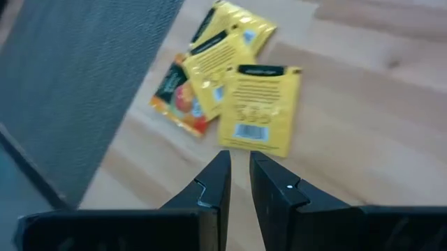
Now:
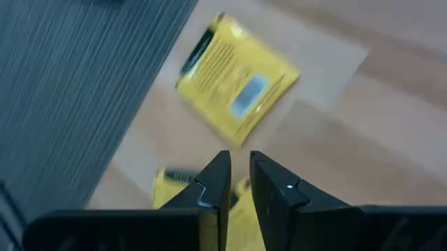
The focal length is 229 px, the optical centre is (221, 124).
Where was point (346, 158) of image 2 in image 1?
[314, 74]
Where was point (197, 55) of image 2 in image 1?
[202, 29]
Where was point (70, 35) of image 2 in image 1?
[98, 36]
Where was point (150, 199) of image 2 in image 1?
[169, 143]
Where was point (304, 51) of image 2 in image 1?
[277, 14]
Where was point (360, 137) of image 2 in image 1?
[321, 58]
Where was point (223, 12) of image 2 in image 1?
[219, 0]
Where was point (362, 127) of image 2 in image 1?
[321, 52]
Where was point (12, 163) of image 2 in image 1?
[40, 149]
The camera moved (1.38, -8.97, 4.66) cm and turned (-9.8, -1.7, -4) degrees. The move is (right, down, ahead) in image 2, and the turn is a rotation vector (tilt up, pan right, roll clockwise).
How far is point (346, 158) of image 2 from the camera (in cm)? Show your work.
Same point in image 1: (314, 74)
Lens distortion: small
Without the rotation = (314, 74) rotated by (9.8, 1.7, 4) degrees = (332, 37)
Shift in y = 37 − 158 = -121 px
Pixels from centre = 37 − 124 = -87 px
Depth = (focal length × move down − pixels from centre × move ahead) / shift = (229 × (-8.97) − (-87) × 4.66) / (-121) = (-2054.13 − (-405.42)) / (-121) = -1648.71 / (-121) = 13.6 cm
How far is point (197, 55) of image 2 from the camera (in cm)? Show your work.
Same point in image 1: (202, 29)
Lens distortion: small
Without the rotation = (202, 29) rotated by (9.8, 1.7, 4) degrees = (216, -22)
Shift in y = -22 − 55 = -77 px
Pixels from centre = -22 − 124 = -146 px
Depth = (focal length × move down − pixels from centre × move ahead) / shift = (229 × (-8.97) − (-146) × 4.66) / (-77) = (-2054.13 − (-680.36)) / (-77) = -1373.77 / (-77) = 17.8 cm
